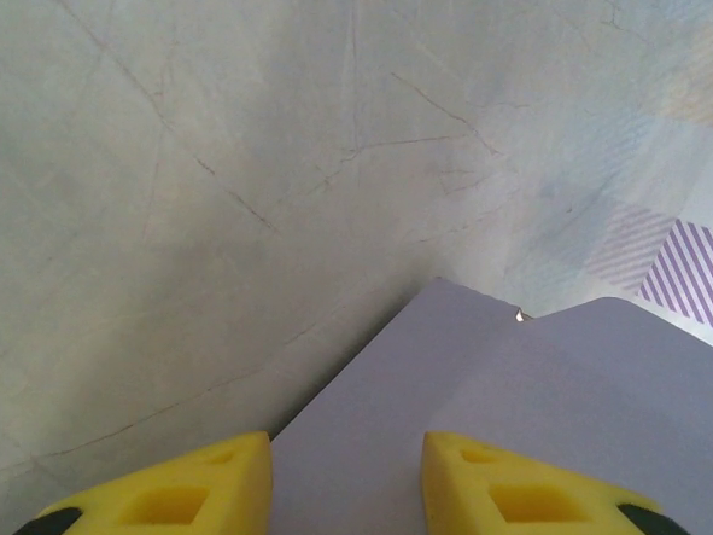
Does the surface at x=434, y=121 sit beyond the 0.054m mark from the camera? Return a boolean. True
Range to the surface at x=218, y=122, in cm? 7.4
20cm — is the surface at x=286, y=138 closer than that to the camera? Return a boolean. True
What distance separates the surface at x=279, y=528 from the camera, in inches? 3.6
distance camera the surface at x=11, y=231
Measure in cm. 6.0
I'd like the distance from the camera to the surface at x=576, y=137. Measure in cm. 18.0
